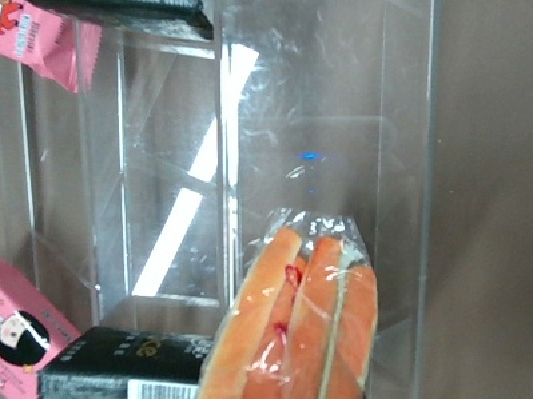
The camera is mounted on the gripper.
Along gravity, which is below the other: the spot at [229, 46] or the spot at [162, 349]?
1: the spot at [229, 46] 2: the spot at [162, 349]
1
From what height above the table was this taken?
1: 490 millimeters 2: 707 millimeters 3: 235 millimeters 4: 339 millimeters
4
